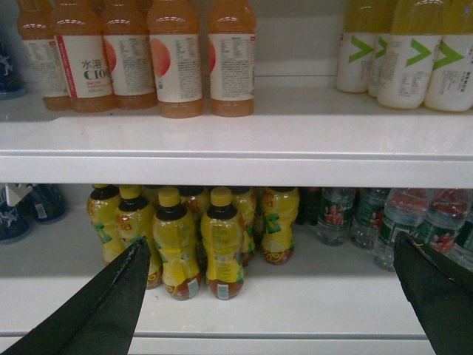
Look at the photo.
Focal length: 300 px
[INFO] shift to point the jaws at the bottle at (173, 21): 3.6 inches to the left and 2.3 inches up
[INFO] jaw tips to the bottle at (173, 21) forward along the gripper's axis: 13.2 inches
